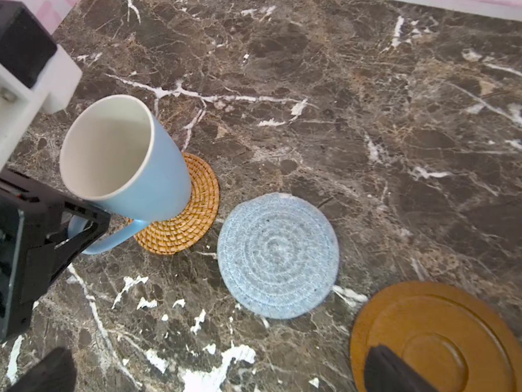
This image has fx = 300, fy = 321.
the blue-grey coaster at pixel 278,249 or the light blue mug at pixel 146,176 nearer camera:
light blue mug
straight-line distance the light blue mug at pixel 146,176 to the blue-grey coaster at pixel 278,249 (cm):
13
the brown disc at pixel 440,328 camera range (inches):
9
